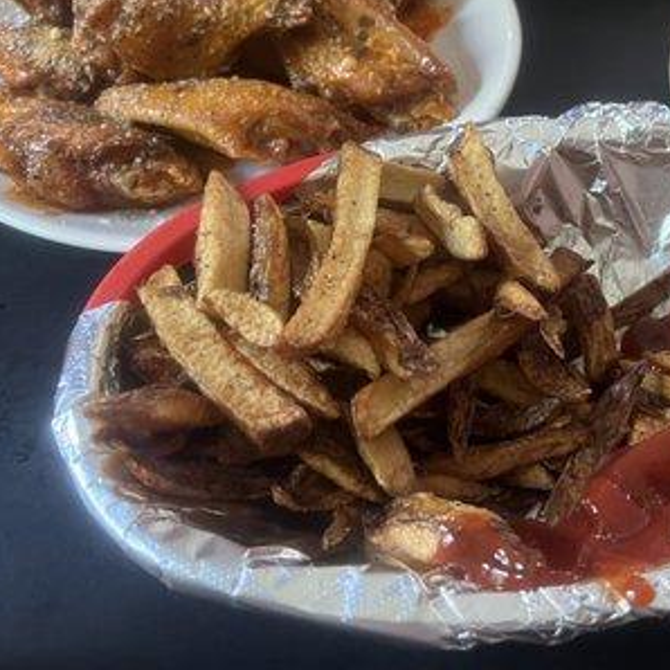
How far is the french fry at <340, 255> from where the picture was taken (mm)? 449 mm
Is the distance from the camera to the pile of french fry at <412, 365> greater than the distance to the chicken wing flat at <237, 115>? No
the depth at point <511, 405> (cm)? 47.5 cm
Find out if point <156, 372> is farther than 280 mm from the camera Yes
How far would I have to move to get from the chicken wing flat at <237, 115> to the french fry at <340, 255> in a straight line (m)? 0.144 m
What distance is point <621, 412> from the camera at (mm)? 465 mm
